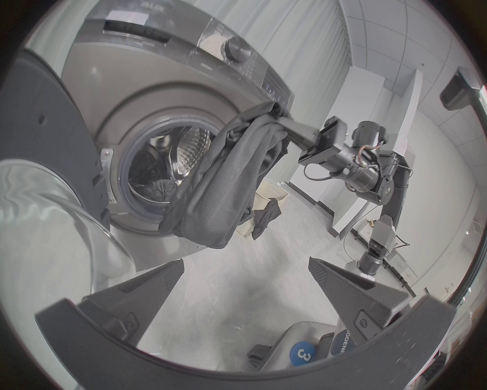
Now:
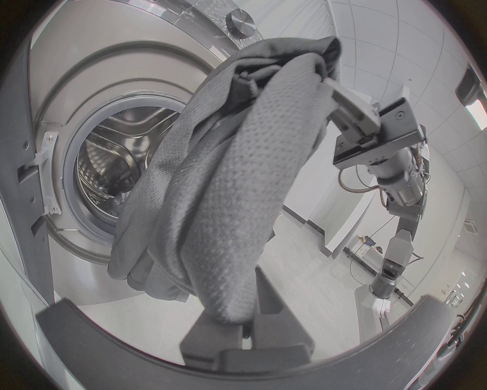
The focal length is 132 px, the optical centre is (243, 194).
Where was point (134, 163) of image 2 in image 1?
[159, 156]
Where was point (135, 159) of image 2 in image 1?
[160, 153]
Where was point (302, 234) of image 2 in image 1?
[311, 214]
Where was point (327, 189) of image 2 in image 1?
hidden
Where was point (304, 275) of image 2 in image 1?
[309, 252]
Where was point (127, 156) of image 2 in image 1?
[153, 151]
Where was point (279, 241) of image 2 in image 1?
[287, 220]
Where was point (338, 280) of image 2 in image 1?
[342, 260]
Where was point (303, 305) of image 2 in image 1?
[306, 277]
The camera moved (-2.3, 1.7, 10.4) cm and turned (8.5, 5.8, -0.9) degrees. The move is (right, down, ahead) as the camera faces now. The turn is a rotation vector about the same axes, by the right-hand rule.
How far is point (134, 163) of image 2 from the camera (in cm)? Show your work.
Match in image 1: (159, 156)
Lens distortion: too large to triangulate
Depth ≈ 38.4 cm
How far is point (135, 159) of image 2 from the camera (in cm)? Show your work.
Match in image 1: (160, 153)
Lens distortion: too large to triangulate
Depth ≈ 38.1 cm
